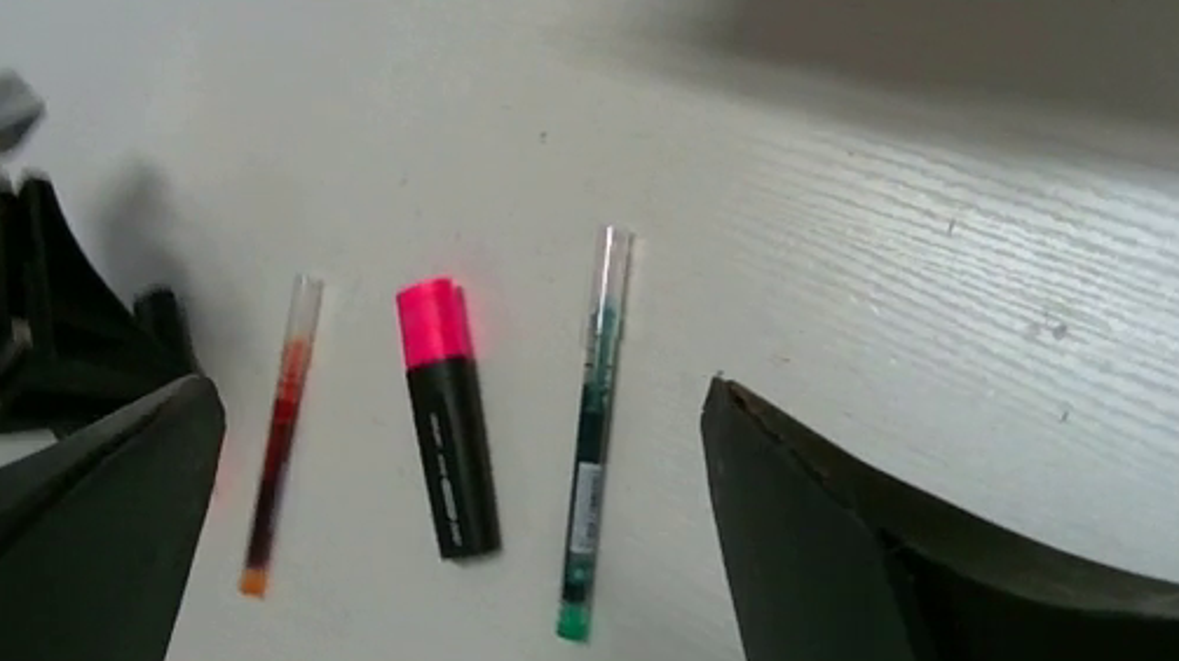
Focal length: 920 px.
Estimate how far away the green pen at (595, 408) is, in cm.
31.7
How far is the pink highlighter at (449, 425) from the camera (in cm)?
34.7
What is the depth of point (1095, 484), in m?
0.235
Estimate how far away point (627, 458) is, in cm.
31.3
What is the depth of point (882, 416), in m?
0.268
